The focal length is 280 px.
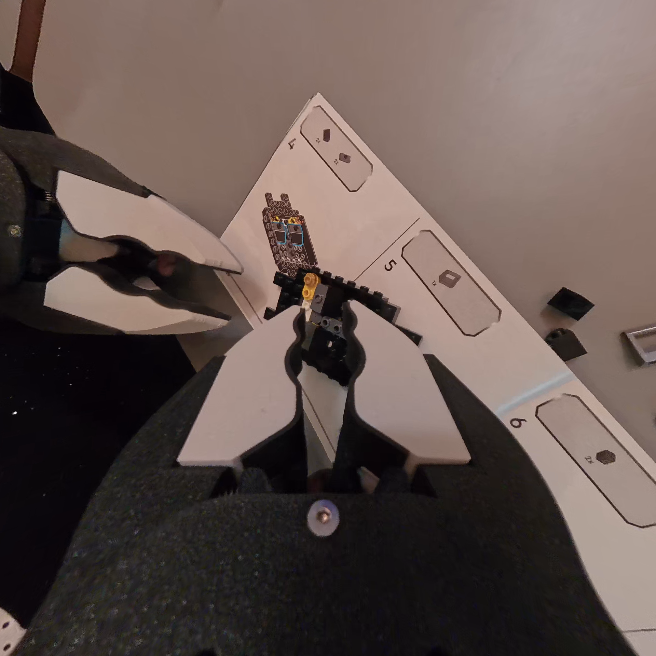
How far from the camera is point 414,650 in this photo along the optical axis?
3.7cm

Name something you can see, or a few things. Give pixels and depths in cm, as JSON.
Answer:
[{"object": "open instruction booklet", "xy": [424, 249], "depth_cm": 13.7}]

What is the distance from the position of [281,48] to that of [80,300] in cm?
18.2

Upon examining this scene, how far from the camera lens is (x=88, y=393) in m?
0.217

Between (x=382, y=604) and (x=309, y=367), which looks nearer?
(x=382, y=604)

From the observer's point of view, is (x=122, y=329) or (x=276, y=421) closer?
(x=276, y=421)

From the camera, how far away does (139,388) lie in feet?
0.809

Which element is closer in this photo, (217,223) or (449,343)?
(449,343)

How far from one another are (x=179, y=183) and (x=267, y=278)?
0.381 ft

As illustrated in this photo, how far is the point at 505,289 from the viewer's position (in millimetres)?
123

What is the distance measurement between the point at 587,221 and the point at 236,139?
0.654 feet

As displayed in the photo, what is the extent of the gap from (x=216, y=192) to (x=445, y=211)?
0.159m

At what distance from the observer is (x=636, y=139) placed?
0.099m

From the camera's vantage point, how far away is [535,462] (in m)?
0.124

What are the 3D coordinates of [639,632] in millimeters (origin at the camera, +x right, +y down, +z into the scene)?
(128, 125, 113)

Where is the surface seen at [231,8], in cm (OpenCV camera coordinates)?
(-6.1, -20.2, 17.5)

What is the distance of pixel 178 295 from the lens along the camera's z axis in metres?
0.233

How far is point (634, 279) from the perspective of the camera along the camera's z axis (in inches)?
4.05
